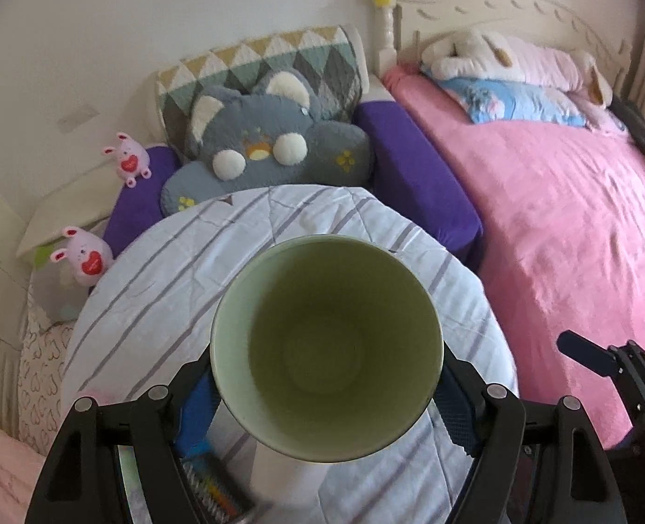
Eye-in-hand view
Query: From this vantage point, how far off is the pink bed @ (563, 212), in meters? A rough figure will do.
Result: 0.48 meters
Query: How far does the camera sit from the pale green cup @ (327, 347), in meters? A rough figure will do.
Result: 0.14 meters
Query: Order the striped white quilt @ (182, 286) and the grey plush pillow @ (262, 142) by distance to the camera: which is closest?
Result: The striped white quilt
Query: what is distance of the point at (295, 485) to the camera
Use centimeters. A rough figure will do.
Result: 16 centimeters
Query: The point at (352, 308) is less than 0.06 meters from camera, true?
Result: Nope
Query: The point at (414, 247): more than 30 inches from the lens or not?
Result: Nope
